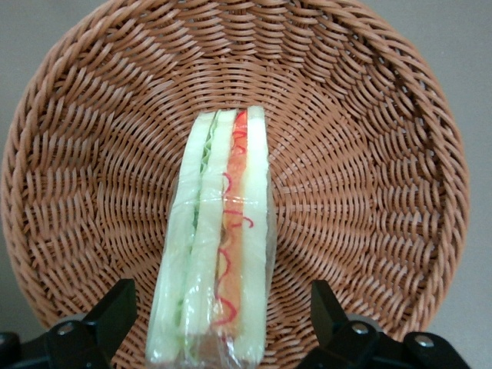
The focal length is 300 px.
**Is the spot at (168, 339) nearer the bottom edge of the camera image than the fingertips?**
yep

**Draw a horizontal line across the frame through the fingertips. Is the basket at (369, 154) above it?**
yep

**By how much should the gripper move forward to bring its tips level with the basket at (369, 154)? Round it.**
roughly 7 cm

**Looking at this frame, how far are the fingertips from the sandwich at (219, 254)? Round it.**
roughly 4 cm

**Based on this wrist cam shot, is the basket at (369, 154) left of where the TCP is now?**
nope

